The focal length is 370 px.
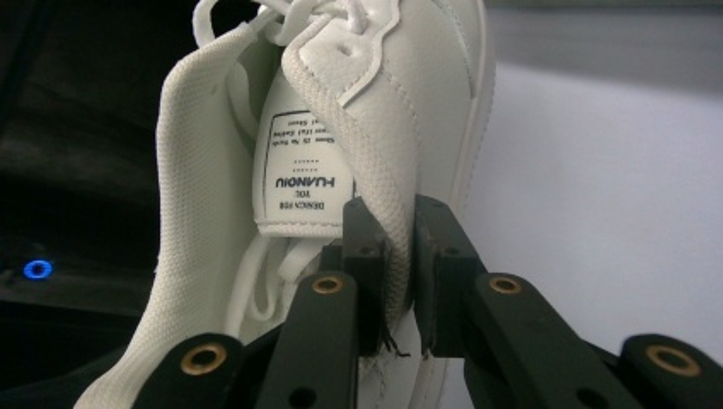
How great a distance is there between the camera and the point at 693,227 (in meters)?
0.166

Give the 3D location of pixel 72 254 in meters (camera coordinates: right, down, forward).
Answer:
(-0.913, 0.161, 1.164)

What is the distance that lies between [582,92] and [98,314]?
1.518 metres

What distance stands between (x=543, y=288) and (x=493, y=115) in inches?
5.06

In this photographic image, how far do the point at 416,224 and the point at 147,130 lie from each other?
4.056 ft

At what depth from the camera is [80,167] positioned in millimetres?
1063

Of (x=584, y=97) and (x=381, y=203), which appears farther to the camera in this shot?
(x=584, y=97)

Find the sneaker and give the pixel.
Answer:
(375, 128)

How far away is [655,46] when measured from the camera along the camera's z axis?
20.2 cm

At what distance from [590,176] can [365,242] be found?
179 mm

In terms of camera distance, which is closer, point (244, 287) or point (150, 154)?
point (244, 287)

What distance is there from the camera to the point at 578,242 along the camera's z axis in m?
0.199

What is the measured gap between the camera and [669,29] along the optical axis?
199 millimetres

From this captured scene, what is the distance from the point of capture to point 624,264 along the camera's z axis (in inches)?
7.10

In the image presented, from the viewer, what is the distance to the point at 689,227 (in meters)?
0.167

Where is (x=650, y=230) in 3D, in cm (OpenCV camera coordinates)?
(14.0, 1.3, 17.7)

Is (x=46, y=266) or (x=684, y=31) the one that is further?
(x=46, y=266)

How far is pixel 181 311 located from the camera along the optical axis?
0.372 ft
